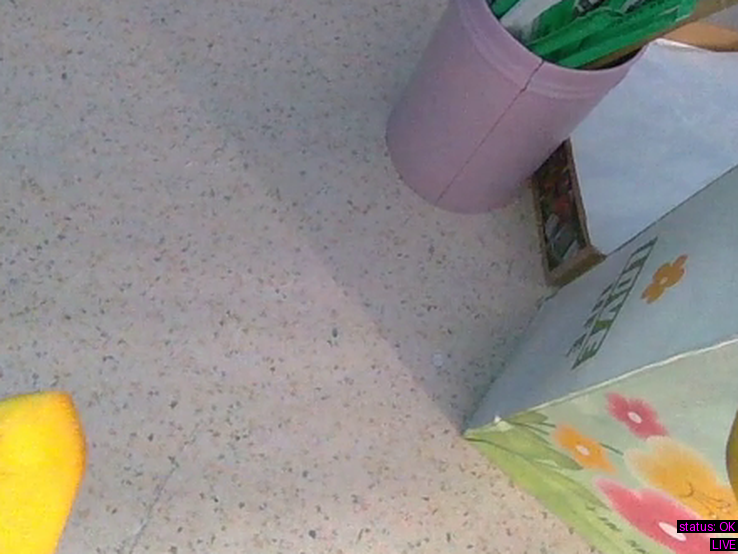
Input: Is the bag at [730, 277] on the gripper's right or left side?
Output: Right.
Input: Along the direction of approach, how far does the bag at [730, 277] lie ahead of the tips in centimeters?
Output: ~11.0 centimetres.
